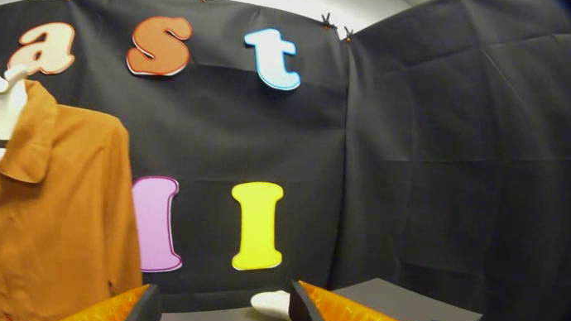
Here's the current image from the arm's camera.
> does the spot at pixel (371,303) exceed 90 centimetres in distance from the camera
Yes or no?
No
> Measure the straight-line distance from the spot at pixel (36,236) to the spot at pixel (16,102). Use centimeters.
21.8 centimetres
> Pick the farther one: the spot at pixel (14,136) or the spot at pixel (16,102).
The spot at pixel (16,102)
